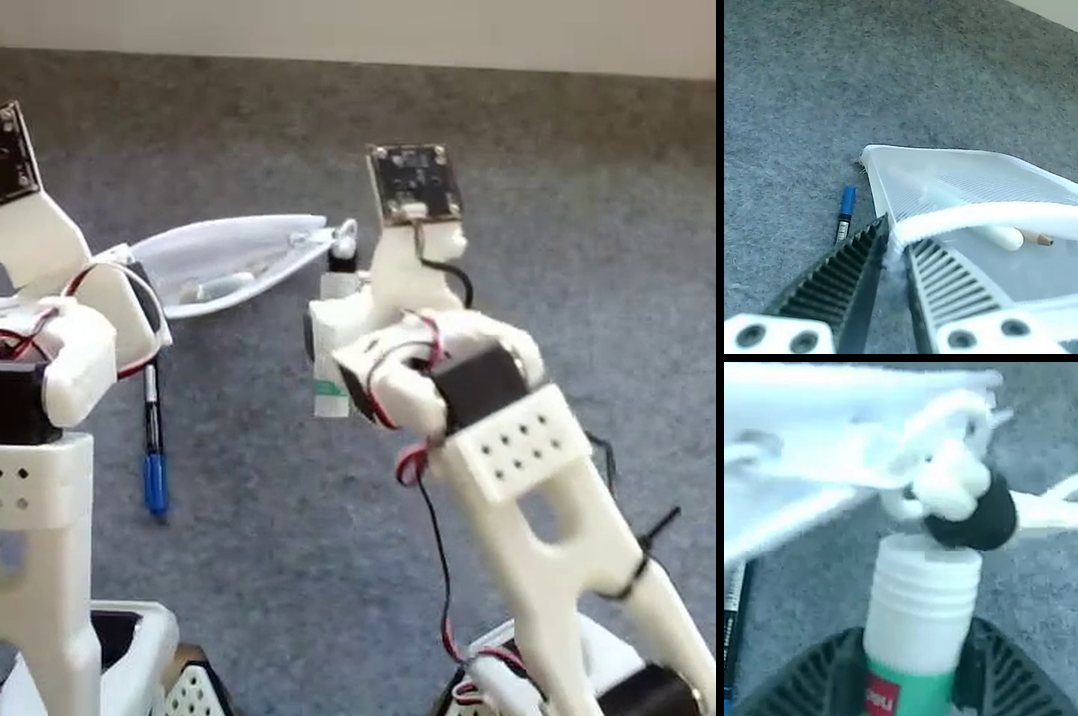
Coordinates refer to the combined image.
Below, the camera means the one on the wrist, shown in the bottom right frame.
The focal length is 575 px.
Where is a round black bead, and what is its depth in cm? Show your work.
Pixel: (979, 516)
Opposite edges: (945, 545), (1010, 496)
Span in the image = sqrt((1010 - 945)^2 + (545 - 496)^2) = 81 px
Actual span ≈ 1.7 cm
Depth = focal length * actual span / span in the image = 575 * 1.7 / 81 = 12.1 cm
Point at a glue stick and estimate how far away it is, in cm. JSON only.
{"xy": [922, 595], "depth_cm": 11.2}
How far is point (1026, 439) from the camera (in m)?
0.284
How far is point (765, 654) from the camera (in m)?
0.282
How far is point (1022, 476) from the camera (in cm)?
27.9
